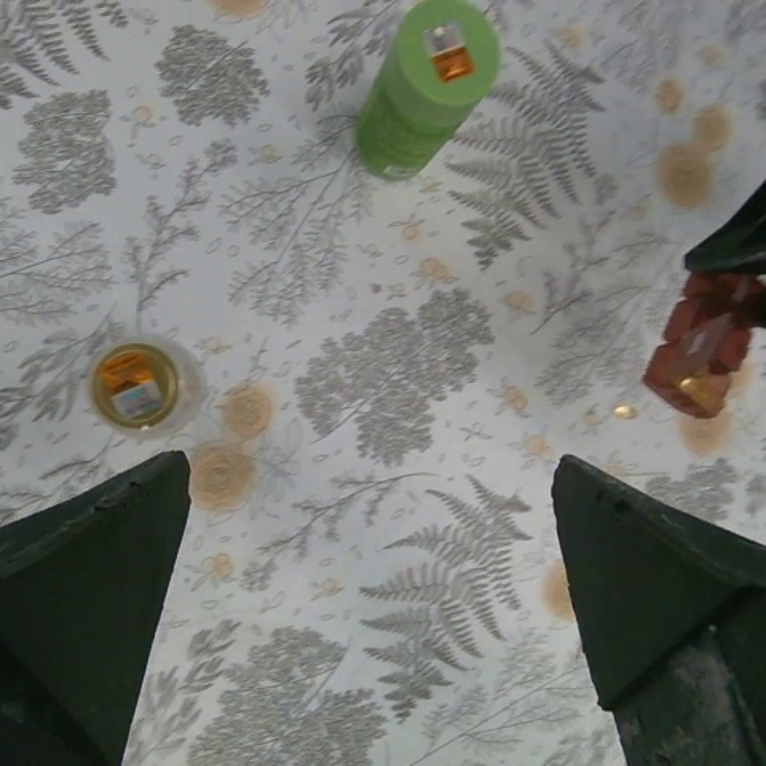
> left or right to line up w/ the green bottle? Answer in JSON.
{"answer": "right"}
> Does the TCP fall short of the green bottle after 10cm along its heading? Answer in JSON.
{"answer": true}
